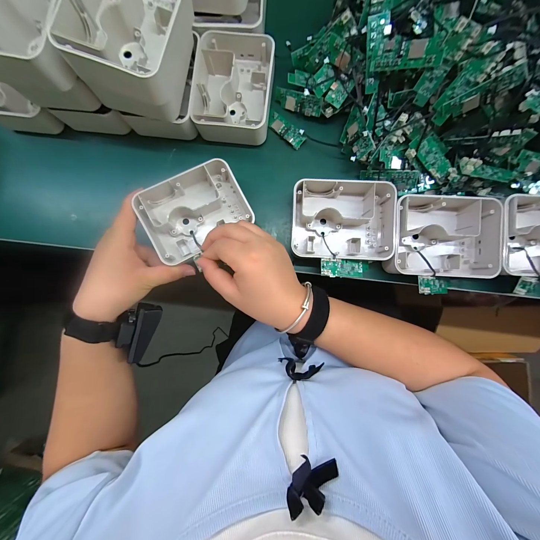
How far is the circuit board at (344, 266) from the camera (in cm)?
30.1
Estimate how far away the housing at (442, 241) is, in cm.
30.2
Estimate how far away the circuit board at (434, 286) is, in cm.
29.7
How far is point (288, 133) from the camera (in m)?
0.331
